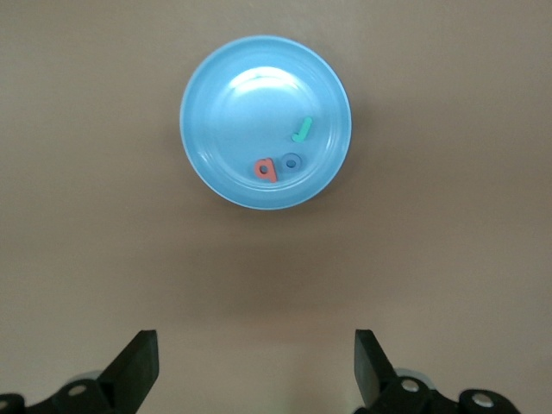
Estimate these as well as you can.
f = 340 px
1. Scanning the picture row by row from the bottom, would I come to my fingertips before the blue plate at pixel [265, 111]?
Yes.
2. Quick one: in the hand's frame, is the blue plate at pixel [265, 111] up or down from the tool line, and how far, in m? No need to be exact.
Move 0.16 meters up.
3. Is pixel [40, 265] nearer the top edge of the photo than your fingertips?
Yes.
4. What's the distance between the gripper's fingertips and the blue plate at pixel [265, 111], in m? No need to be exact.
I'd put it at 0.29 meters.
